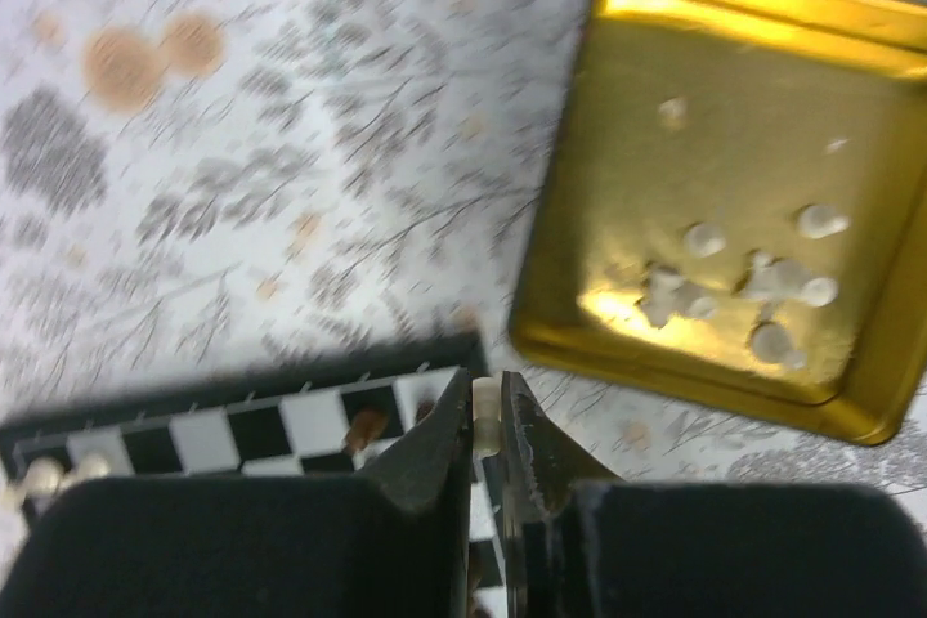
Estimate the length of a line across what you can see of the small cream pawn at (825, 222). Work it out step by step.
Actual size ≈ 2.6 cm
Opposite edges: (797, 222), (850, 222)
Size in pixels = 850 - 797 = 53 px
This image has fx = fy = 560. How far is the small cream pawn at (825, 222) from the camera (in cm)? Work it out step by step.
Distance from the camera = focal length * actual size / size in pixels = 560 * 2.6 / 53 = 27.5 cm
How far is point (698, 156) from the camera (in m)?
0.26
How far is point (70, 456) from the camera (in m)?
0.31
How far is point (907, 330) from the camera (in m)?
0.24
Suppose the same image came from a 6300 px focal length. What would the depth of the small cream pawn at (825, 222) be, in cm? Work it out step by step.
Distance from the camera = focal length * actual size / size in pixels = 6300 * 2.6 / 53 = 309.1 cm
